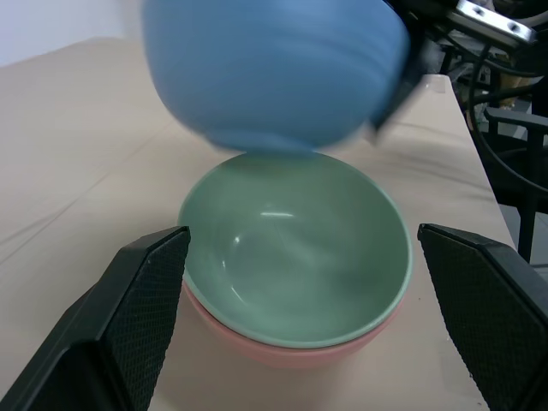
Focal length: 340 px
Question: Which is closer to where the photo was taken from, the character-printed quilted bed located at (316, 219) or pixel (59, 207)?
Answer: I don't see any character-printed quilted bed in this image.

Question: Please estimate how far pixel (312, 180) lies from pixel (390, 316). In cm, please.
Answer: Roughly 10.9cm.

